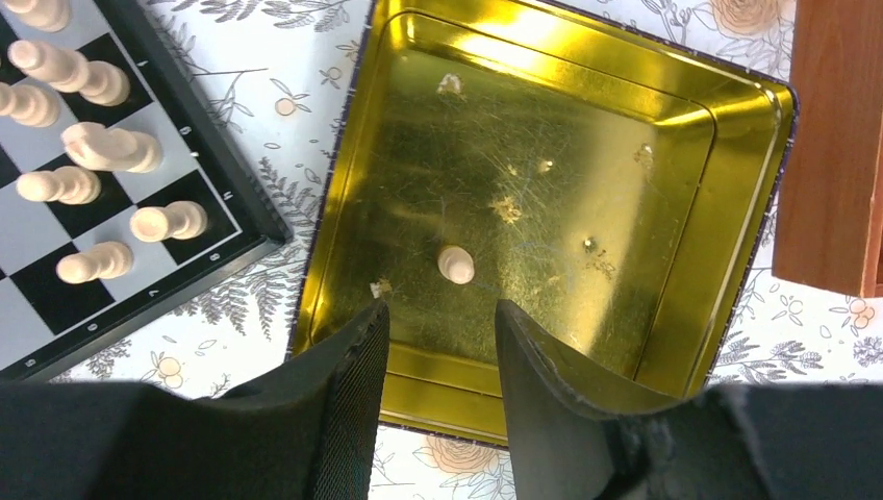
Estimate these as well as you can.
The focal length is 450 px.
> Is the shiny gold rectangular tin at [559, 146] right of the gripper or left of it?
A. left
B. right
B.
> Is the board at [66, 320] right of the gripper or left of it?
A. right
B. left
B.
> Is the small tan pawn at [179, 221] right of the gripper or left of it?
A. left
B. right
A.
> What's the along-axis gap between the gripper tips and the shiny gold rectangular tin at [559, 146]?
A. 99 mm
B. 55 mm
A.
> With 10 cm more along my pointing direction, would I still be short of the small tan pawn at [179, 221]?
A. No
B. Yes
A.
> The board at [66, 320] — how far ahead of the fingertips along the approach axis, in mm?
23 mm
